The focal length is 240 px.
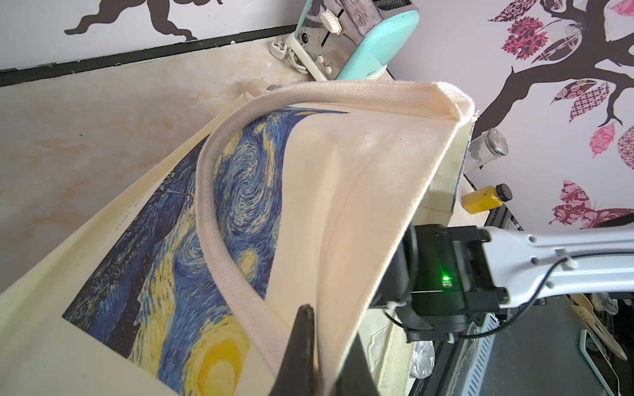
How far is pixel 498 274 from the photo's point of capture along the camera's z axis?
20.9cm

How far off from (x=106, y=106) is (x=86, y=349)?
0.299 meters

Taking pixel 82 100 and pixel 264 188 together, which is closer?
pixel 264 188

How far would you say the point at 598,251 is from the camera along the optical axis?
206mm

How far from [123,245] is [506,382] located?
2.402ft

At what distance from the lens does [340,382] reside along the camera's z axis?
6.3cm

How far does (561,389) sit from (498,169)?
0.523 meters

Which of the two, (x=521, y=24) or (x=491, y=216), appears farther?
(x=491, y=216)

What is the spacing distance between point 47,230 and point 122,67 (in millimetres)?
252

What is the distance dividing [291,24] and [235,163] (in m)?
0.572

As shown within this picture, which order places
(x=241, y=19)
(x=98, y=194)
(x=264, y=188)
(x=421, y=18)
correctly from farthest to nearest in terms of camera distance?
1. (x=421, y=18)
2. (x=241, y=19)
3. (x=98, y=194)
4. (x=264, y=188)

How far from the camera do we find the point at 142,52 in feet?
1.336

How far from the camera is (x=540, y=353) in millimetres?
598

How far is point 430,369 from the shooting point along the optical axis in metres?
0.389

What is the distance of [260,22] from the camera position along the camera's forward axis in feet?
1.811

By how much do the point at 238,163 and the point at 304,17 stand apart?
0.426m

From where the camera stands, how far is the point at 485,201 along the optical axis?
2.088ft

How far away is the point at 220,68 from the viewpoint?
0.458 meters

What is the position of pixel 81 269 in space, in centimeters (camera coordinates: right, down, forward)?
(-25.3, 7.1, 26.3)

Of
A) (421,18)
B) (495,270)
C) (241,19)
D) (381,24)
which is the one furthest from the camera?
(421,18)

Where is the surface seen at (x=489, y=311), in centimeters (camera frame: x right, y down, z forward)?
(14.3, 8.7, 20.1)

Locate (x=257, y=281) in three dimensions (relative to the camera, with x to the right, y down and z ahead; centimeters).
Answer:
(-3.9, 5.1, 16.0)
